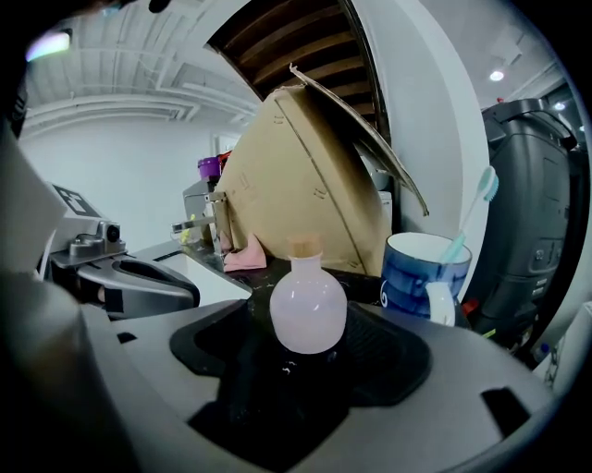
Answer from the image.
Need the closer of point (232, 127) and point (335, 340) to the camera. Point (335, 340) is in front.
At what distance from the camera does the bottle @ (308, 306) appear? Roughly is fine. About 4 in from the camera.
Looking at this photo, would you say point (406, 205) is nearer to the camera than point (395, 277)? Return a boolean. False
